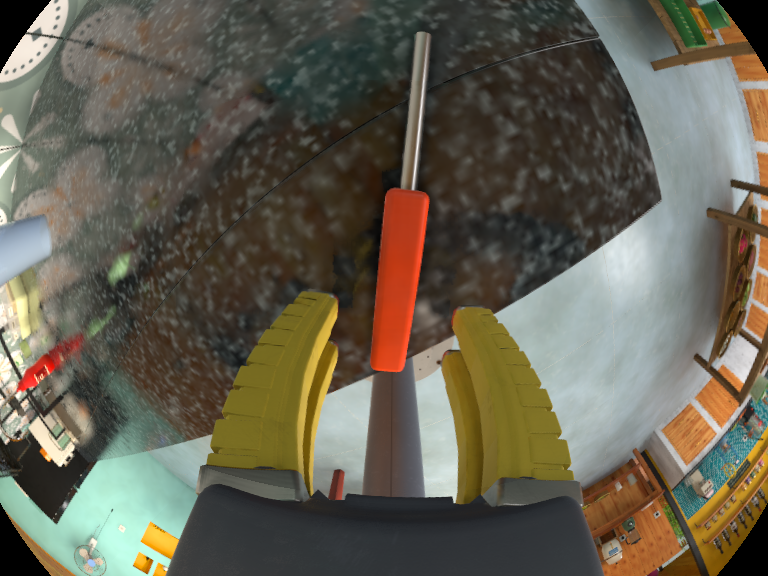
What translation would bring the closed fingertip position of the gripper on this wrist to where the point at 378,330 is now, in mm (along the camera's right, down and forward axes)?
(-9, -1, 20)

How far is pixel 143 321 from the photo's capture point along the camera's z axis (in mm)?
196

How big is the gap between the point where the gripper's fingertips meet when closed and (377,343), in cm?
2.7

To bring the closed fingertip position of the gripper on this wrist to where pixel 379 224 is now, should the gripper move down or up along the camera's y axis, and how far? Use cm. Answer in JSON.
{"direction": "up", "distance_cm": 6.6}

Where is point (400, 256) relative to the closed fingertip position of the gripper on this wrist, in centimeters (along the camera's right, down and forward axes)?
(0.4, -4.5, 0.1)

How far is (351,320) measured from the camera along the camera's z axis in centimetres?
18.4

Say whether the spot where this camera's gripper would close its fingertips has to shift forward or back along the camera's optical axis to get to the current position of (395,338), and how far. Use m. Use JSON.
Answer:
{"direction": "forward", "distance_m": 0.021}

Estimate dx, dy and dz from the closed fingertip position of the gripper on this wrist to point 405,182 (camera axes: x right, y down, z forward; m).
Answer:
(0.006, -0.085, -0.008)

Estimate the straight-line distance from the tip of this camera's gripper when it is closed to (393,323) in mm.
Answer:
18

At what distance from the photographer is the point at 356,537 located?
0.033 metres

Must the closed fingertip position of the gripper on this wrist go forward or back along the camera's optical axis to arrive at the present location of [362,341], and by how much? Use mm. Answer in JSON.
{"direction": "forward", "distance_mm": 46}

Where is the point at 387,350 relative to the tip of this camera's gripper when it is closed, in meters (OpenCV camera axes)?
(-0.003, 0.013, 0.025)

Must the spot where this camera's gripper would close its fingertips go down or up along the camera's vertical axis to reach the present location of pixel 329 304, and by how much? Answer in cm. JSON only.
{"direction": "up", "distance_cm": 1.9}

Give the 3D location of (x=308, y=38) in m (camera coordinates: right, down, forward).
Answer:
(-0.049, -0.160, 0.112)

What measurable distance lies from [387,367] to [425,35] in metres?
0.211

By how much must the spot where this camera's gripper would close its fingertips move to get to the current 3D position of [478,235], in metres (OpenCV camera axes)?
(0.055, -0.061, 0.015)

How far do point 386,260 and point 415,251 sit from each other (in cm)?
1.7

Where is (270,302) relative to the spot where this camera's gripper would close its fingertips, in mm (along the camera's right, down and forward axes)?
(-88, -17, 37)

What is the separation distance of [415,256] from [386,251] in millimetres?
16

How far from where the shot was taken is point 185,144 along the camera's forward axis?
137 mm
